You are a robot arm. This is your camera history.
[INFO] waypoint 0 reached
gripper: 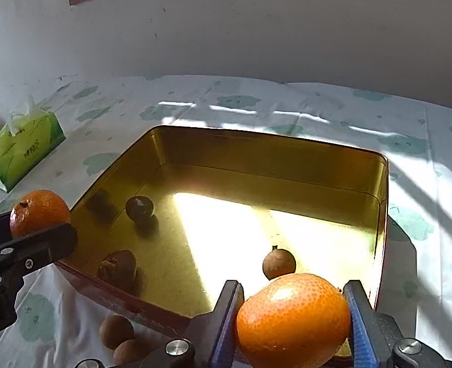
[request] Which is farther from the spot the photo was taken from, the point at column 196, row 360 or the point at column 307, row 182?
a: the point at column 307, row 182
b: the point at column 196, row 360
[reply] a
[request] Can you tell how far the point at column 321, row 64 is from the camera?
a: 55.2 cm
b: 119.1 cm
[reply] a
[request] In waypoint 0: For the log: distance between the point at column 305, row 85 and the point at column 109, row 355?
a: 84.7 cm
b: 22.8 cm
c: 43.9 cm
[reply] c
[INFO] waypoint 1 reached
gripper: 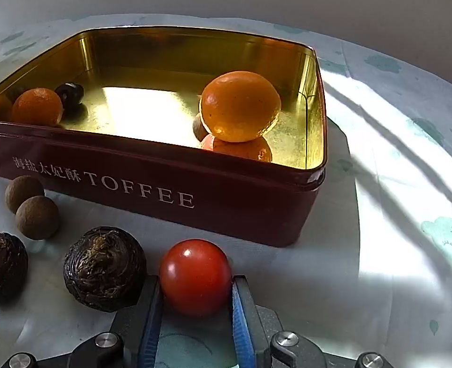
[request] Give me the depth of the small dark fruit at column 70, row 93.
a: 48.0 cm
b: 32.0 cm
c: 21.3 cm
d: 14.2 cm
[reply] c
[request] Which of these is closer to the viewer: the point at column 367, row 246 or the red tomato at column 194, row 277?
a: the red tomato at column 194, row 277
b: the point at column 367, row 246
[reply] a
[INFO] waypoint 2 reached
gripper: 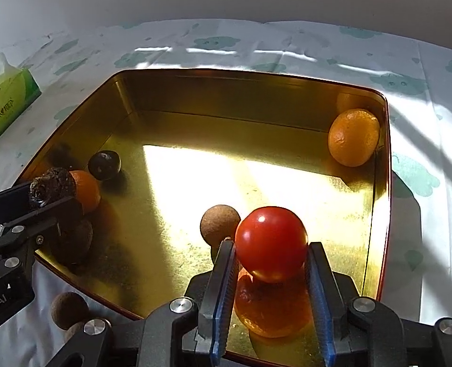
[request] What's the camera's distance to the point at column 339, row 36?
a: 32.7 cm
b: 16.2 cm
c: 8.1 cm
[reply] a
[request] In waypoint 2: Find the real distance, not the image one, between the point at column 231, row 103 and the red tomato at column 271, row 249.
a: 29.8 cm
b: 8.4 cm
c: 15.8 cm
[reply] c
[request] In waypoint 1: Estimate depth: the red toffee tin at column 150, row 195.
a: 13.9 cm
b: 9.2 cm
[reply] a
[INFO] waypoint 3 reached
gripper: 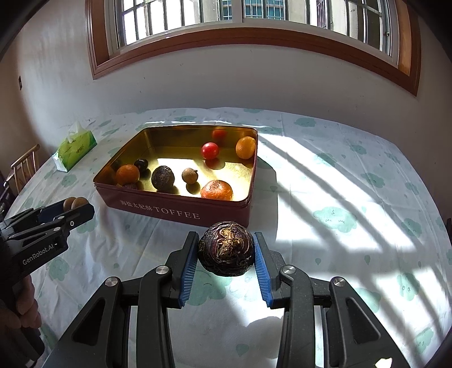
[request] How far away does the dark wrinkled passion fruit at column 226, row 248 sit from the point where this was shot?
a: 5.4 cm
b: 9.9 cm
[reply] b
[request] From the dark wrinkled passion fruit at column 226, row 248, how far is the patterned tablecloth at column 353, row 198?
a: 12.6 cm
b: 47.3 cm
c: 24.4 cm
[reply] c
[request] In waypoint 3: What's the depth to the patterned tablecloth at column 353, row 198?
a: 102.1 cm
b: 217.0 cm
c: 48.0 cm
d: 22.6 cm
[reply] d
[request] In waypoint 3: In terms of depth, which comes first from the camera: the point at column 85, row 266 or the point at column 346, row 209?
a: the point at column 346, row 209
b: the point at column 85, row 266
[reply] b
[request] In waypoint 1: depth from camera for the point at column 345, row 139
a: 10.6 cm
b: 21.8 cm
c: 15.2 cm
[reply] b
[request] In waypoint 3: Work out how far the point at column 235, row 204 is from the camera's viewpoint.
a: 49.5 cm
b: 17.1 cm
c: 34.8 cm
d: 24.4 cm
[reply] b
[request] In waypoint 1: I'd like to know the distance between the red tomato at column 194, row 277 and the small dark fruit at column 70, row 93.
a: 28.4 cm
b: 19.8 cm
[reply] b
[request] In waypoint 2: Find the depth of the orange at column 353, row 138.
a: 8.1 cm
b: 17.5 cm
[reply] b
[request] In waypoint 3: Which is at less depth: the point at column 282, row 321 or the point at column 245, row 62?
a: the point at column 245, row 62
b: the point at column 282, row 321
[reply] b
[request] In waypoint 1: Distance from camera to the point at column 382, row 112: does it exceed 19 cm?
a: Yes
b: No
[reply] a
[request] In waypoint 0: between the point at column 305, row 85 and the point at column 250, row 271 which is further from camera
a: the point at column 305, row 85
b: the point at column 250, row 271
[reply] a
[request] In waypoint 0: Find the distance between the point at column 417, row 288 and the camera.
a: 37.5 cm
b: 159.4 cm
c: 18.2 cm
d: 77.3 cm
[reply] c
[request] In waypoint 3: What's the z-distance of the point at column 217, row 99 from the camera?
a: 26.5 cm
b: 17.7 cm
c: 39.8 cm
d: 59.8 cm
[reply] d
